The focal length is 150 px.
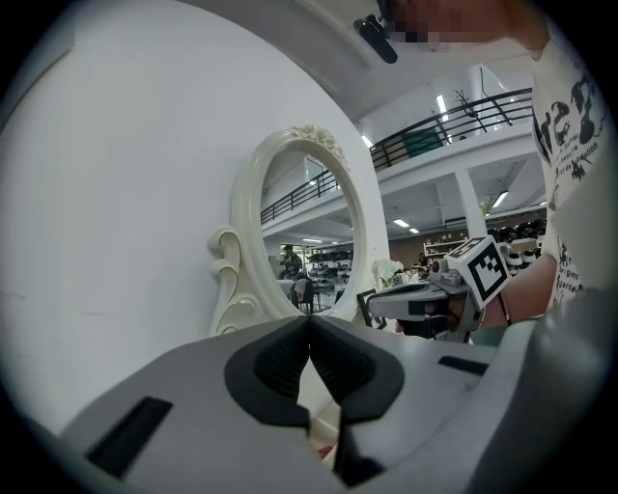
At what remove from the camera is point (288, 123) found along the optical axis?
0.45 metres

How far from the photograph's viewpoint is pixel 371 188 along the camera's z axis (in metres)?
0.83

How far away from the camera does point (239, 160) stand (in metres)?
0.33

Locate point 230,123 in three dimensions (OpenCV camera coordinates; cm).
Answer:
(-22.0, -34.5, 31.0)

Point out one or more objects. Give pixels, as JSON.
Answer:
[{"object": "mirror", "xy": [309, 242]}]

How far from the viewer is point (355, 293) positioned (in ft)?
1.68

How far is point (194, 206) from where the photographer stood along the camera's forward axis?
0.846 feet

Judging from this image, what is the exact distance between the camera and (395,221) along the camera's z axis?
14.581 feet

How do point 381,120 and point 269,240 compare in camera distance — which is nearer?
point 269,240

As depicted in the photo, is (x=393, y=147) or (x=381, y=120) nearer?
(x=393, y=147)

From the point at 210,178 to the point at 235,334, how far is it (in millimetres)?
345

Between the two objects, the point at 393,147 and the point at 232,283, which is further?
the point at 393,147

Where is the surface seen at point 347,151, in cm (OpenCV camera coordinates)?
(21.0, -50.9, 70.3)

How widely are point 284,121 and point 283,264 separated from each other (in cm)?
51.0

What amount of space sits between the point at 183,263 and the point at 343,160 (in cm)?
65.0

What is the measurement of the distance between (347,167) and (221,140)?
48.6 cm

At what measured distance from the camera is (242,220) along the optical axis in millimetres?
270

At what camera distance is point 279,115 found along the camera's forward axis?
42.2cm
